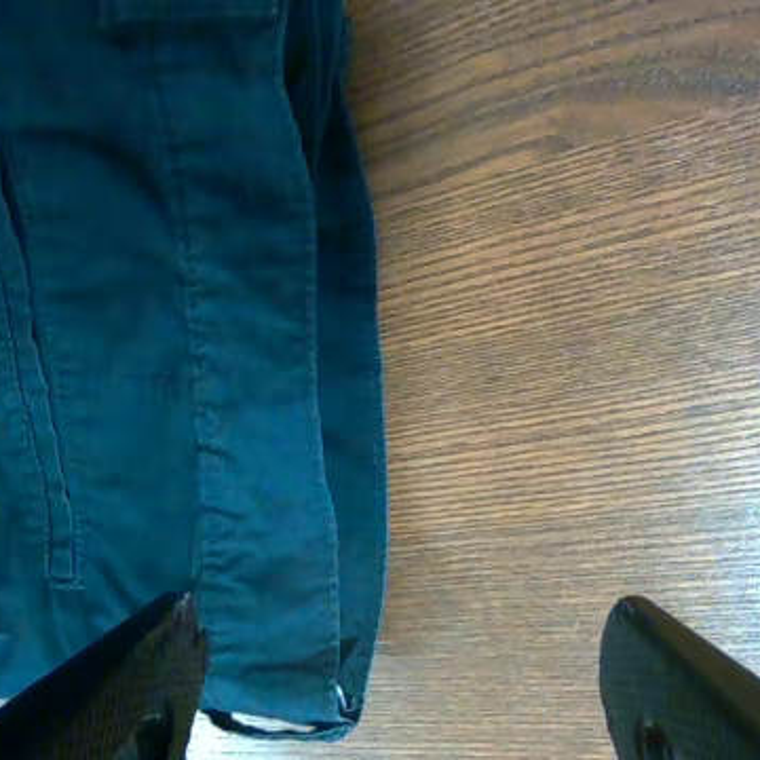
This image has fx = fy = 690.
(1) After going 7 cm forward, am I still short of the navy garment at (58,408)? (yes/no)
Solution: yes
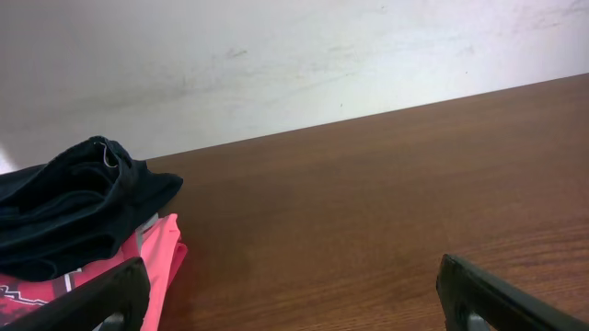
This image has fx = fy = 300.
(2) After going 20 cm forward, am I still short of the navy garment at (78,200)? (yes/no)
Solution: no
